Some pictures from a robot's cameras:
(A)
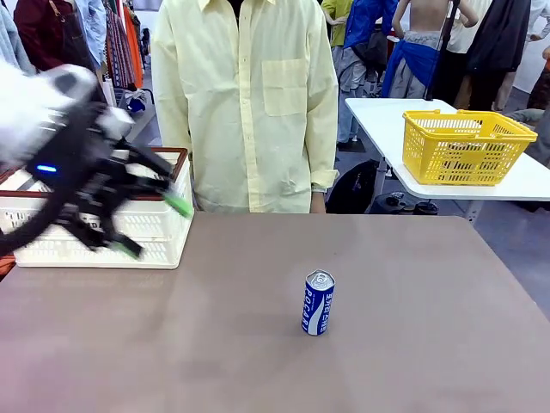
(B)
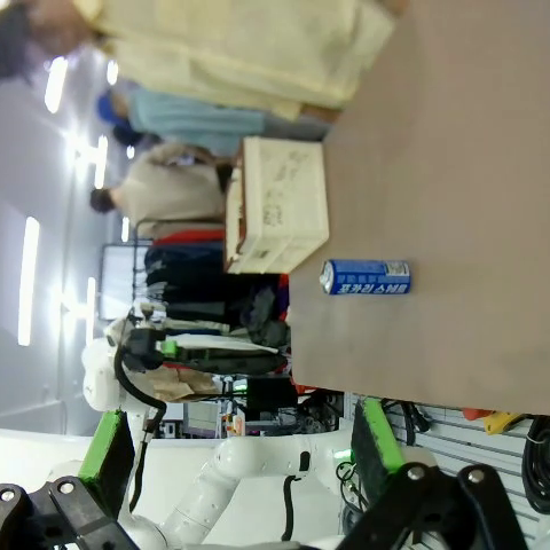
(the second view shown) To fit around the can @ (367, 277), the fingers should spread 5.1 centimeters.
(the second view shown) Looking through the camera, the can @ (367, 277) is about 57.6 centimeters away.
